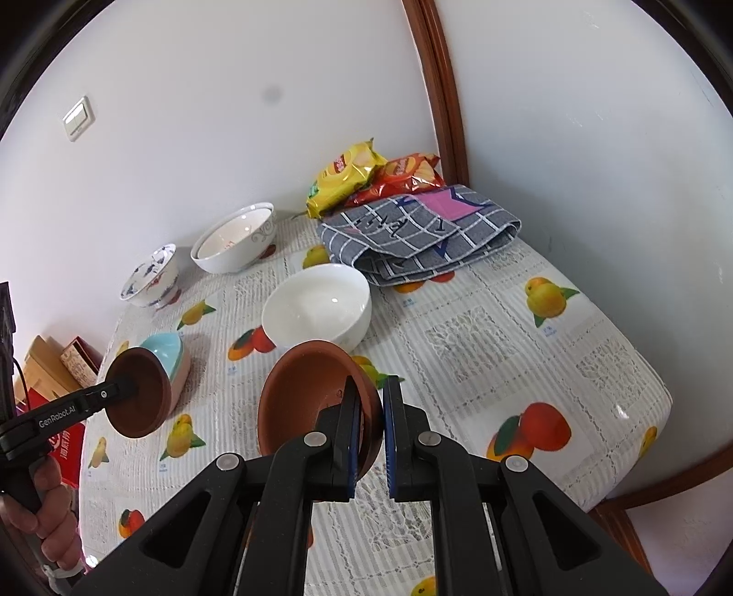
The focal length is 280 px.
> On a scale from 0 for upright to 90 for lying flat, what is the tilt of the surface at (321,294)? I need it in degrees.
46
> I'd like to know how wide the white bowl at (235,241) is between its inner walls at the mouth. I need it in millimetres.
183
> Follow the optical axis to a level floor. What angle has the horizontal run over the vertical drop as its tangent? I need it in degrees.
47
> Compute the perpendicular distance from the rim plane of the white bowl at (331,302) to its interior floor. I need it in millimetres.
48
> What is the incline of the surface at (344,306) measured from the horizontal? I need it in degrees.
49
